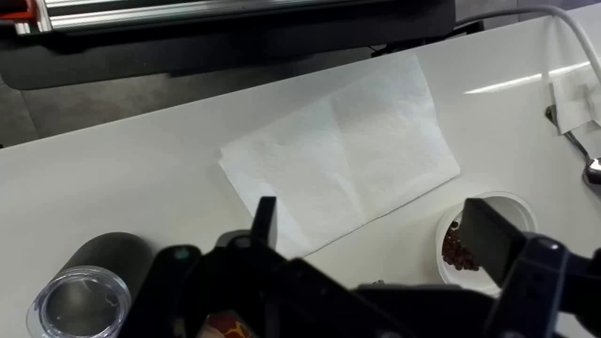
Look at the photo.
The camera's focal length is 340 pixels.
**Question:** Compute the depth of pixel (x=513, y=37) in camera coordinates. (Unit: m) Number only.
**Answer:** 0.466

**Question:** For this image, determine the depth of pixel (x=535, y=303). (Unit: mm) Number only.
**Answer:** 81

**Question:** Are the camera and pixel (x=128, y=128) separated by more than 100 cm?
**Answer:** no

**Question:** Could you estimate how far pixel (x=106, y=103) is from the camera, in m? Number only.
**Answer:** 1.207

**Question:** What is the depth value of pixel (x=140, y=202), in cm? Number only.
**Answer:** 43.2

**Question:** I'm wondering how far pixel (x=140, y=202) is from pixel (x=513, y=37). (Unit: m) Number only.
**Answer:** 0.536

